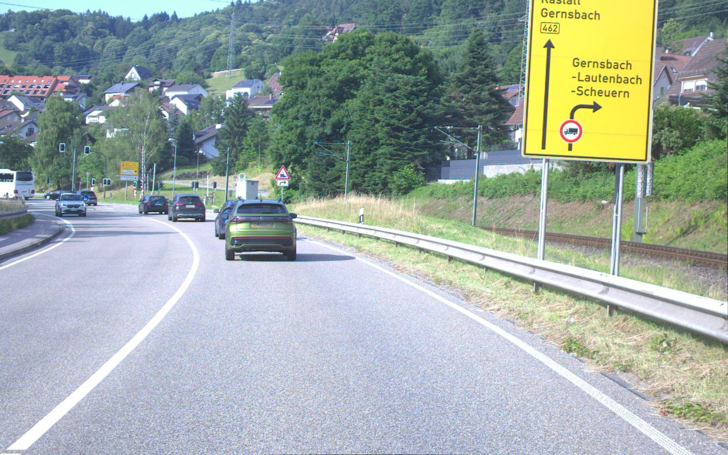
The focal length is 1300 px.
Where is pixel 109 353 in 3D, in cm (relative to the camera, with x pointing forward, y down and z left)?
(1279, 128, 248)

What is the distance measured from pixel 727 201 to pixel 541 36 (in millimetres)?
48188

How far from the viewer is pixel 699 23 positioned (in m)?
20.3

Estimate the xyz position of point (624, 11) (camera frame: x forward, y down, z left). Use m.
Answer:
(20.39, -3.29, -4.12)

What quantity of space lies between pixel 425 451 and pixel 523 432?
941 millimetres

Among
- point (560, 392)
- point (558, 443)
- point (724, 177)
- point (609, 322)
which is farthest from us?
point (724, 177)

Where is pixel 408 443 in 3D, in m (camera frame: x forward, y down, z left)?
(8.22, 1.38, -0.30)

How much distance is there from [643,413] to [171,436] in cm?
343

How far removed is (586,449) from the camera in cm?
803

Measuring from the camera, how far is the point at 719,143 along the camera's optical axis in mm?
78763

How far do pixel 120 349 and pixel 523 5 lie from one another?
32.3ft

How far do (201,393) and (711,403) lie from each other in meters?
3.89

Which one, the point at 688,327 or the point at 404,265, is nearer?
the point at 688,327

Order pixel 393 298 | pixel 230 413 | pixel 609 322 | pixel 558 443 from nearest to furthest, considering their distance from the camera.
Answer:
1. pixel 558 443
2. pixel 230 413
3. pixel 609 322
4. pixel 393 298

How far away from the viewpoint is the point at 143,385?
10719 millimetres

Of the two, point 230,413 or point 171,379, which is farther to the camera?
point 171,379

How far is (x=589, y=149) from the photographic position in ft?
67.1

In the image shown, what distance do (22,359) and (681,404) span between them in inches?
249

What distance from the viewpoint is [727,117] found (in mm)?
78719

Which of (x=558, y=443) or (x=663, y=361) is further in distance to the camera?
(x=663, y=361)

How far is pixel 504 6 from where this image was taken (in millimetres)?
20745

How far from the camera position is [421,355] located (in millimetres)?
12730

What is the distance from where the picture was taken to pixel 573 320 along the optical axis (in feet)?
47.9
